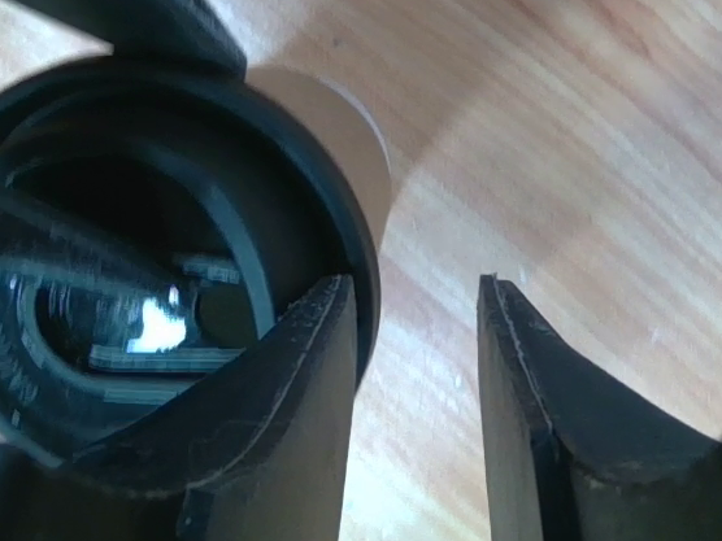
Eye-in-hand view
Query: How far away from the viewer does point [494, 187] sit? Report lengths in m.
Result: 0.234 metres
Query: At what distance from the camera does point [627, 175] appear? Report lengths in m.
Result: 0.224 metres
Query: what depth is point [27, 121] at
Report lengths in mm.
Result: 150 millimetres
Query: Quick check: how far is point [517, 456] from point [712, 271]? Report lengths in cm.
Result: 16.8 centimetres
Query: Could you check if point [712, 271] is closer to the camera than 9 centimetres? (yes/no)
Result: no
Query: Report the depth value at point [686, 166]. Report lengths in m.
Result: 0.220 metres
